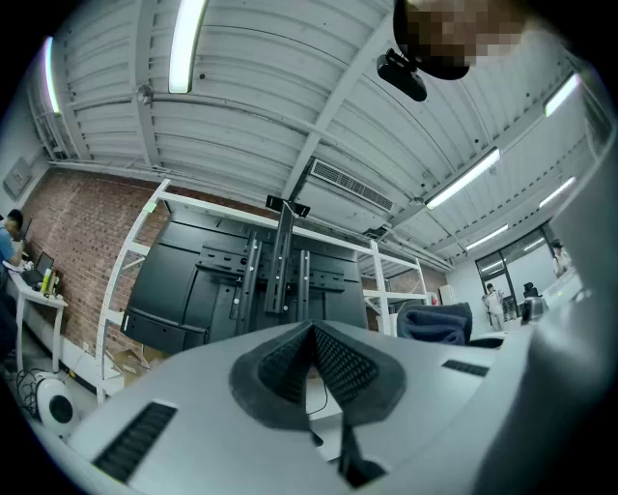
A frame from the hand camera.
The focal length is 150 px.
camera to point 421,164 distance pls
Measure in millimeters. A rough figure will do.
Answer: Approx. 1445 mm
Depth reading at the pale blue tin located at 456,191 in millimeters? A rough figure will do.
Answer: I can't find the pale blue tin in this picture.
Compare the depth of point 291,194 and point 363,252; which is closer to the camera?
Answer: Point 363,252
